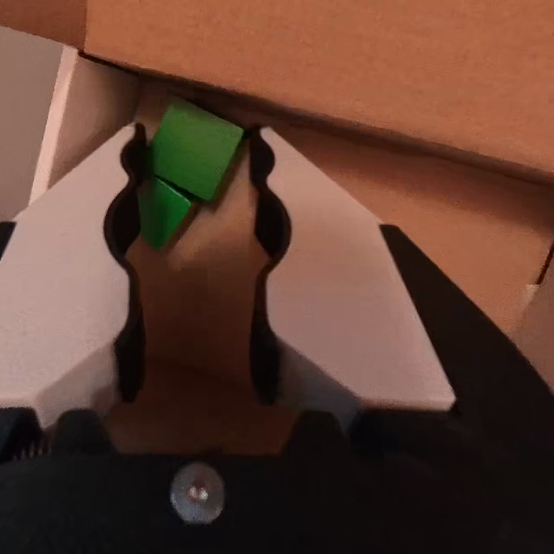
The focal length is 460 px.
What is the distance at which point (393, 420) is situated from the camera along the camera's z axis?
0.228ft

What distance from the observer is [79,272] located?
0.258 feet

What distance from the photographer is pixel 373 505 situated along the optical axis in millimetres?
58

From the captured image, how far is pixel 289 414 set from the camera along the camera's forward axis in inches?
7.52

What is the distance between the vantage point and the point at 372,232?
0.314 feet

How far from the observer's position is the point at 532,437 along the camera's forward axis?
0.071 m

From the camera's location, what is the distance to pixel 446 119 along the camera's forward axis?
0.358ft
